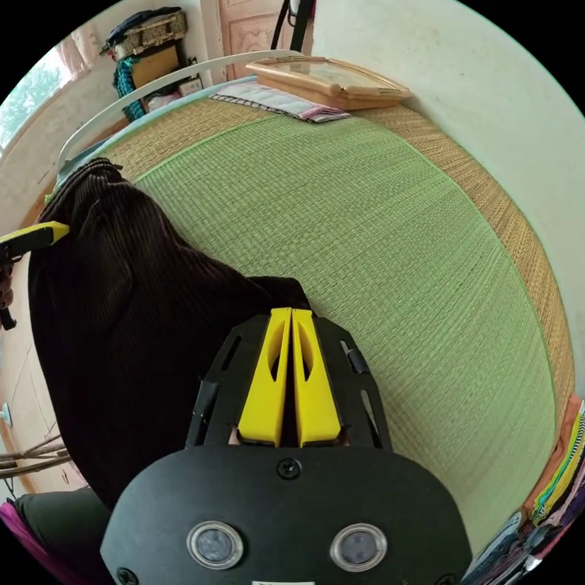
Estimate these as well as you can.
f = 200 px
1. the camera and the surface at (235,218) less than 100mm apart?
no
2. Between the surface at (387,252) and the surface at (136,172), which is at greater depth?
the surface at (136,172)
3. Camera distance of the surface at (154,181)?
approximately 317mm
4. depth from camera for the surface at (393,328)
approximately 246mm
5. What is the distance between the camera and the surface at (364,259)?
approximately 274mm
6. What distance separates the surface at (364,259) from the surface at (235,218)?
approximately 201mm
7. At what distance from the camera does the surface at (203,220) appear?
approximately 286mm
